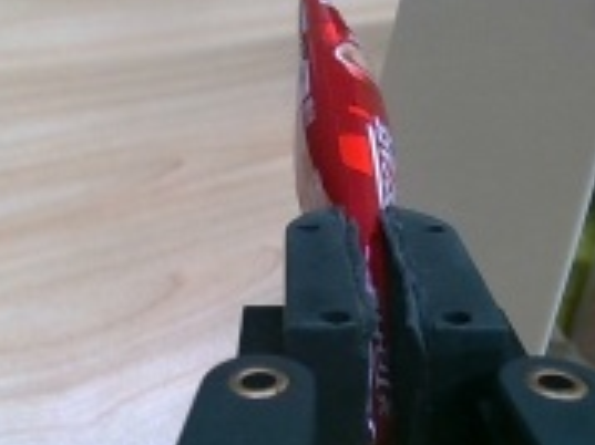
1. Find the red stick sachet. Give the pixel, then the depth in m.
(x=344, y=147), 0.121 m
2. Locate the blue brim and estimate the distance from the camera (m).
I can't spot any blue brim.
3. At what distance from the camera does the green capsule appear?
I can't spot any green capsule.
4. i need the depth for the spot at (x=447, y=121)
About 0.245 m.
